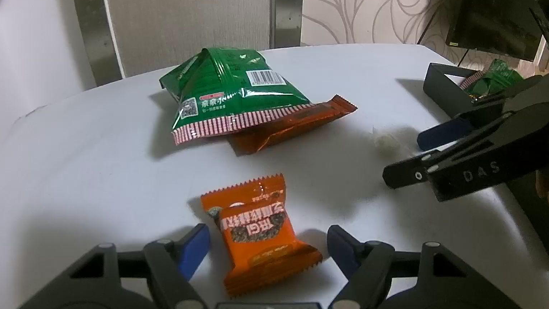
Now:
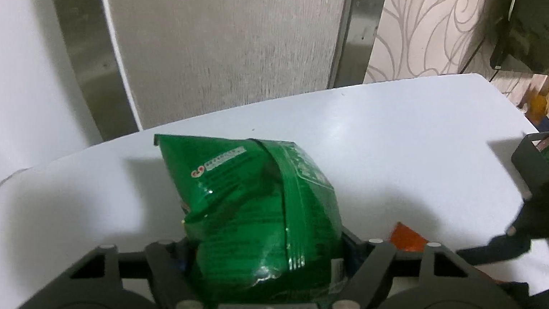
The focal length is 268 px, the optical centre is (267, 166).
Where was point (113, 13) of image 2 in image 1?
[112, 11]
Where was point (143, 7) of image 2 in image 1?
[131, 7]
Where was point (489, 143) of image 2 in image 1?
[399, 80]
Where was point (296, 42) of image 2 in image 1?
[236, 26]
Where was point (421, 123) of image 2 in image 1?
[324, 66]
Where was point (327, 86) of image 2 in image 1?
hidden
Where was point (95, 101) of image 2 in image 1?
[99, 69]
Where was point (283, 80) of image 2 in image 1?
hidden
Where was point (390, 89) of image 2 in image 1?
[308, 50]
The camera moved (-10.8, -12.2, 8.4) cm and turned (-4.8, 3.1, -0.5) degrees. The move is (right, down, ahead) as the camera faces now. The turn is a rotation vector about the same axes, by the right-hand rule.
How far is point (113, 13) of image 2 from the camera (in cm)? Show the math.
Match in image 1: (112, 11)
Lens distortion: too large to triangulate
Depth: about 19.9 cm
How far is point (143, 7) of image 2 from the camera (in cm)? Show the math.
Match in image 1: (131, 7)
Lens distortion: too large to triangulate
Depth: about 20.9 cm
